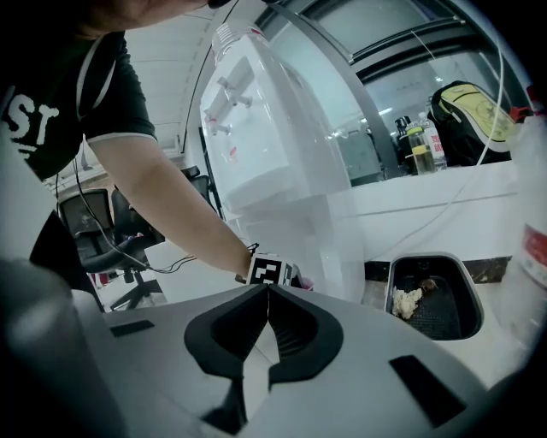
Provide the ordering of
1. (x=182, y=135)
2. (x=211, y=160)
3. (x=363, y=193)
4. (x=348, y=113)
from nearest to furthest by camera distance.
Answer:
(x=211, y=160) < (x=363, y=193) < (x=348, y=113) < (x=182, y=135)

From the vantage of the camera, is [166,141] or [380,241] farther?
[166,141]

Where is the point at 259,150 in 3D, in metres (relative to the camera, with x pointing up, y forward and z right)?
(0.141, 0.247, -0.028)

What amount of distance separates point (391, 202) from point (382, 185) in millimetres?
180

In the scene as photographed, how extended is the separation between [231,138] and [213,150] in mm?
91

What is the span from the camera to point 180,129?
2274 millimetres

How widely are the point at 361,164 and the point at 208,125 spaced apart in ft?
2.825

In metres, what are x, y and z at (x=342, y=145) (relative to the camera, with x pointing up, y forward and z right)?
(0.498, 0.733, 0.462)

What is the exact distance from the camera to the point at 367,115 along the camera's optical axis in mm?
444

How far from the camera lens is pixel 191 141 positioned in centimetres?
218.5

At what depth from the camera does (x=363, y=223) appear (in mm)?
410

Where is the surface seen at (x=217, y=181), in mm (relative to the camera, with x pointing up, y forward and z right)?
(115, 369, -169)

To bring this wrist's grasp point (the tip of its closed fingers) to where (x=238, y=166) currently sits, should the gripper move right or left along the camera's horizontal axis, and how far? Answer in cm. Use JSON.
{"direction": "left", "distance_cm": 8.2}

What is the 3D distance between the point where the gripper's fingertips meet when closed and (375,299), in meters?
0.490

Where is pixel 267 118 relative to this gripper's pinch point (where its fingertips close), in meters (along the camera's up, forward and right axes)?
(0.245, 0.102, -0.004)

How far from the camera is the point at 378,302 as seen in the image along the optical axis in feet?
1.072

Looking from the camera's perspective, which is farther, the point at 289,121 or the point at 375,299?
the point at 375,299

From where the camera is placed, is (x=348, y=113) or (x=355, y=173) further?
(x=355, y=173)

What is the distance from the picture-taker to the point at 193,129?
7.256ft

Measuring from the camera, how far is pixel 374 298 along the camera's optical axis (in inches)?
13.59

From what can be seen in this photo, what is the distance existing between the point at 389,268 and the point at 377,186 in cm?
35.7

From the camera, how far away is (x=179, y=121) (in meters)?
2.084

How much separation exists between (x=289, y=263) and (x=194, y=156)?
2901 millimetres

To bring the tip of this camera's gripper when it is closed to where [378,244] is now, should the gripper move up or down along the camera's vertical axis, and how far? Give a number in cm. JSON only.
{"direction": "down", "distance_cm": 3.4}

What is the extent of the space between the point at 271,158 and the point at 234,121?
16.4cm

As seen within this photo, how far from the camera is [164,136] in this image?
88.31 inches

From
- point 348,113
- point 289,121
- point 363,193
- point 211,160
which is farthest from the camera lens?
point 348,113
